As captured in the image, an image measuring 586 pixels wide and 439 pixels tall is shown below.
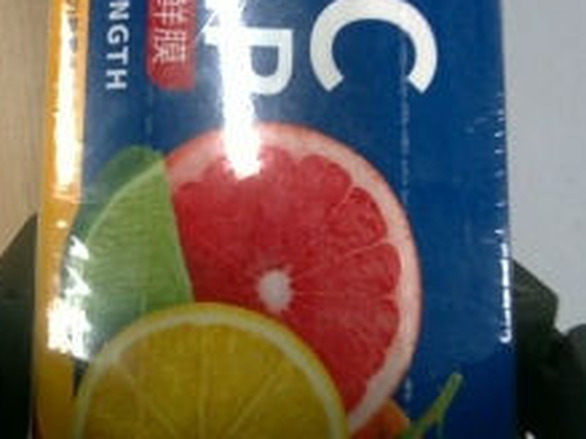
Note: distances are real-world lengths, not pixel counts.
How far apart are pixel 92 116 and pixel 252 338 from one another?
3.4 cm

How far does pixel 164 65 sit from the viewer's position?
72 mm

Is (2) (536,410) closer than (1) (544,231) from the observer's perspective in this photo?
Yes

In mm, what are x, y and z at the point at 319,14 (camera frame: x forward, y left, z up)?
(76, -3, 26)

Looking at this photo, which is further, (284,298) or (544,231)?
(544,231)

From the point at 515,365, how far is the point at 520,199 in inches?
4.11

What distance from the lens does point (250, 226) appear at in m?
0.07

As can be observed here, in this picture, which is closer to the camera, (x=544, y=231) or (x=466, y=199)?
(x=466, y=199)

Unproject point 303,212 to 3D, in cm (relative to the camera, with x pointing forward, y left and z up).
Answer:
(7.3, -0.1, 0.1)

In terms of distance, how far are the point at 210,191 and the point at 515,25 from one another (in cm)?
13.9

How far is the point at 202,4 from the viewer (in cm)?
7.3

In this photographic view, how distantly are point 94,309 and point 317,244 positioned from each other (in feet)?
0.09

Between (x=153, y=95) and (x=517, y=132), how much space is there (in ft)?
0.43

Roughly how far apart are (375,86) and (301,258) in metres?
0.02

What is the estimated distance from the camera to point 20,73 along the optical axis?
0.628 ft

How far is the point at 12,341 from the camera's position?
72 millimetres

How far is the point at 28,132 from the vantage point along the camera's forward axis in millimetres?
190

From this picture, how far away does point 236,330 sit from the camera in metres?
0.07

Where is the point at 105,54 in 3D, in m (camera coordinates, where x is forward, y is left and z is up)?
(0.071, 0.024, 0.021)

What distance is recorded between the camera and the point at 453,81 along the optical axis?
7.8 centimetres

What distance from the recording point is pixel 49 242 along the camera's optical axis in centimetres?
6.9
